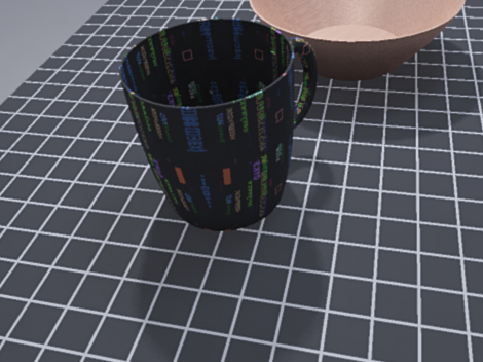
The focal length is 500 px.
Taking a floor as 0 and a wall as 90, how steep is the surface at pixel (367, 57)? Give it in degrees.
56°
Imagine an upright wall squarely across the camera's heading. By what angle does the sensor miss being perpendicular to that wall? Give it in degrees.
47°
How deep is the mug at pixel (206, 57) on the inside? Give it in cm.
9.9 cm
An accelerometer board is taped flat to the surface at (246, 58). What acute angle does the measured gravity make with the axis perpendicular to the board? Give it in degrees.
89°
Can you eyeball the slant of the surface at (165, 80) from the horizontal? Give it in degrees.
88°
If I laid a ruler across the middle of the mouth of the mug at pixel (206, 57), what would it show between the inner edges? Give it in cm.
9.4 cm
